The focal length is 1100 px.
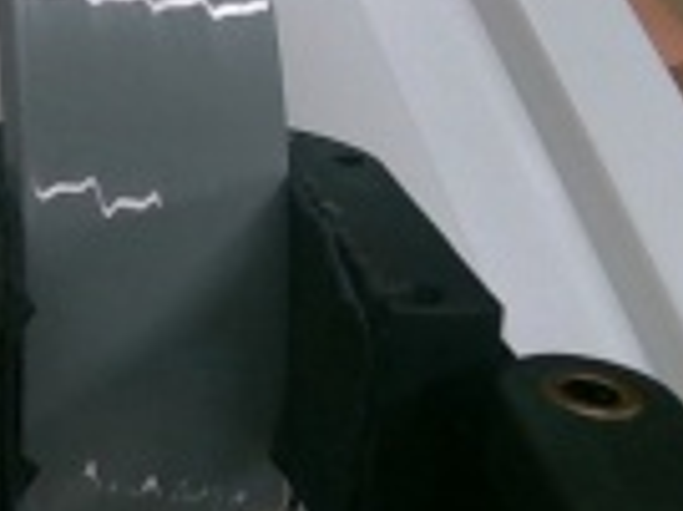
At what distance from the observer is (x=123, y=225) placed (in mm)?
89

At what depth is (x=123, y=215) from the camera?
0.089 metres

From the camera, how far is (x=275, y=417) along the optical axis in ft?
0.319

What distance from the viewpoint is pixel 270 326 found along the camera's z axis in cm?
9.6

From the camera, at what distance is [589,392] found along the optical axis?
80 millimetres

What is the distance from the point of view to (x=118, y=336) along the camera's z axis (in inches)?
3.55

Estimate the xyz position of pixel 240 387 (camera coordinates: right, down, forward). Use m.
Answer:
(-0.009, 0.011, 0.096)

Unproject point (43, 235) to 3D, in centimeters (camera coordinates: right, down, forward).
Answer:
(-2.4, -0.1, 8.6)

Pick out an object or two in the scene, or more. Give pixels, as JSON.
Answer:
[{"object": "arched grey handle", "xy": [118, 17]}]

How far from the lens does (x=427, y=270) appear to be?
8.4 cm

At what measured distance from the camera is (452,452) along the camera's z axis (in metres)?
0.083
